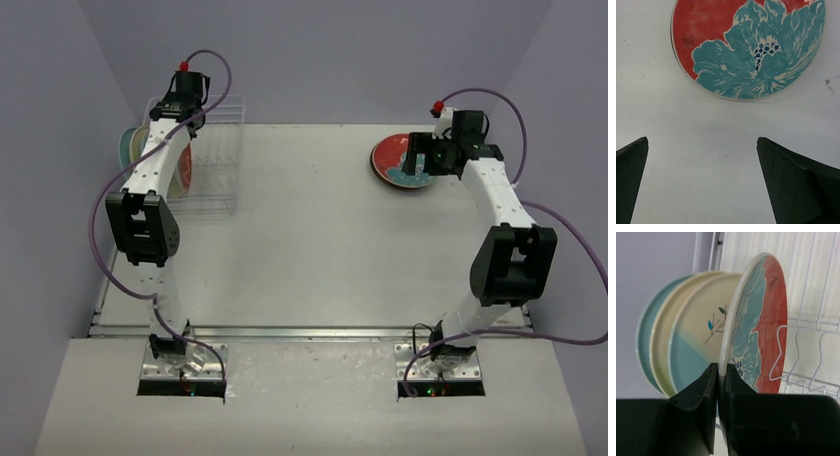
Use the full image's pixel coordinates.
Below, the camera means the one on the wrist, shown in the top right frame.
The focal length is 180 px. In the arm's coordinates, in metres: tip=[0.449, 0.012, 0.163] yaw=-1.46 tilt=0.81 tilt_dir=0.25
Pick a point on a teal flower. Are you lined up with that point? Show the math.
Teal flower: at (748, 46)
Going straight down, the gripper lands at: (717, 122)
Offset right in the picture ≈ 0.049 m
Offset up in the picture ≈ 0.116 m
Picture right, in the arm's axes = (cos(yaw), sin(yaw)) = (cos(-1.46), sin(-1.46)) = (0.111, -0.994)
Picture up, in the arm's axes = (-sin(yaw), cos(yaw)) = (0.994, 0.111)
Move = offset right · picture right + offset up · picture up = 0.049 · (0.111, -0.994) + 0.116 · (0.994, 0.111) = (0.121, -0.036) m
Goal = tip + move = (0.449, 0.012) + (0.121, -0.036) = (0.570, -0.024) m
Length of the move = √(0.121² + (-0.036)²) = 0.126 m
Lined up (within 0.02 m)? 0.126 ≥ 0.02, so no
